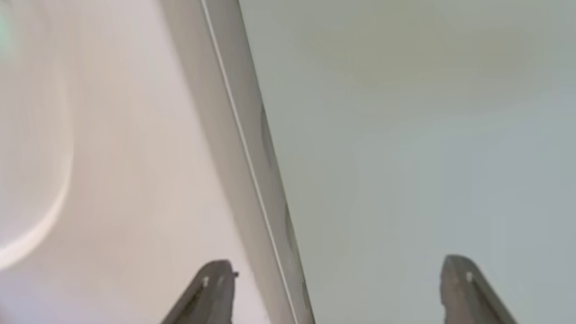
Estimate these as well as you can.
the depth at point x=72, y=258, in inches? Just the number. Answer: 16
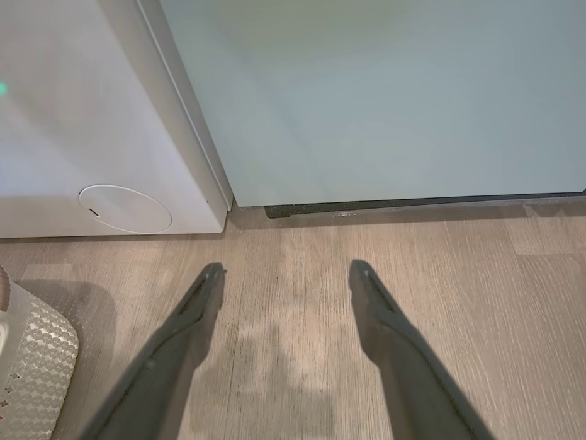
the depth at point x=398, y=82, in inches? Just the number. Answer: 9
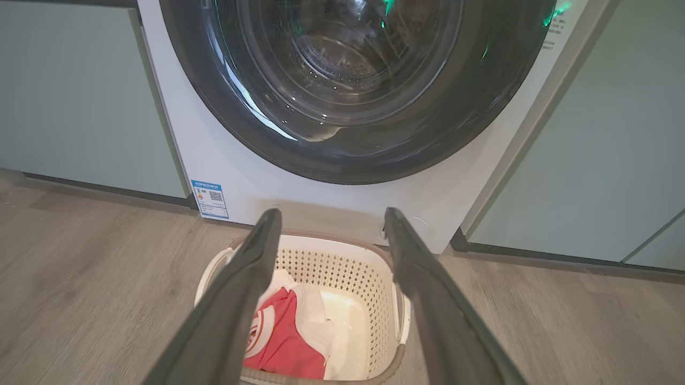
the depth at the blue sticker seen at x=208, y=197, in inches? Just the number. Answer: 24
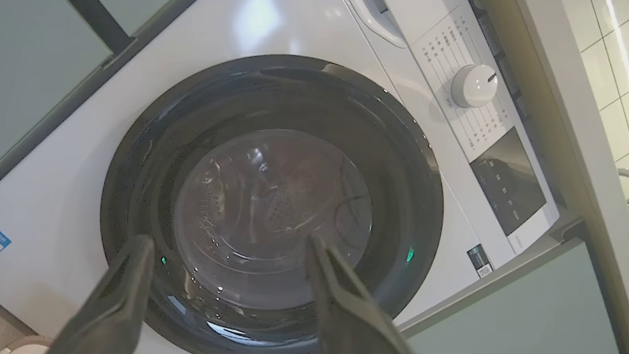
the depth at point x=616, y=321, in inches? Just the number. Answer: 31
